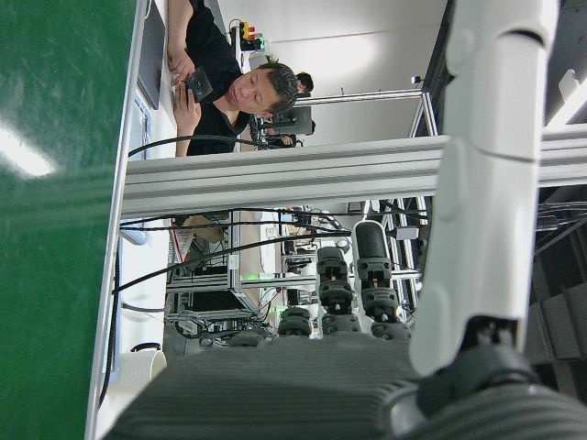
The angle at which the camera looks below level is 3°.
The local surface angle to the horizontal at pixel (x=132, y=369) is 72°.
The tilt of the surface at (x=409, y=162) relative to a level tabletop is 81°.
